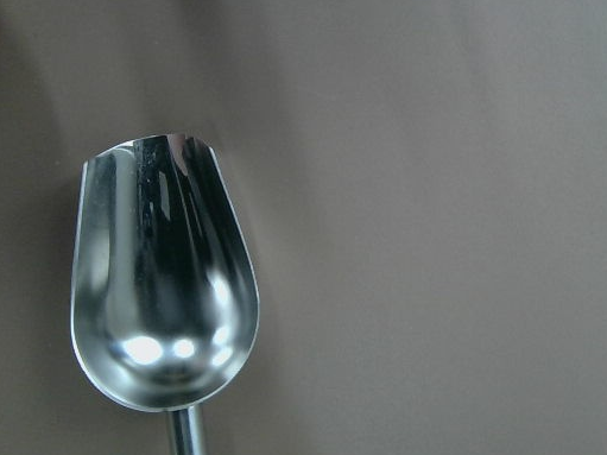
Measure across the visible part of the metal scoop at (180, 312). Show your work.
Physical size ≈ 9.7 cm
Edges: (71, 312), (258, 312)
Size in the image = 258 - 71 = 187 px
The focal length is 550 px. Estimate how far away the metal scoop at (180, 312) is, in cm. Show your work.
Distance = focal length · physical size / size in the image = 550 · 9.7 / 187 = 28.5 cm
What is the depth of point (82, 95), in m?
0.319
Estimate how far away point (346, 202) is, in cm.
33.3
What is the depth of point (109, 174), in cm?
30.5
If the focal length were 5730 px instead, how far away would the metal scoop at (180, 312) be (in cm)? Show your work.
Distance = focal length · physical size / size in the image = 5730 · 9.7 / 187 = 297.2 cm
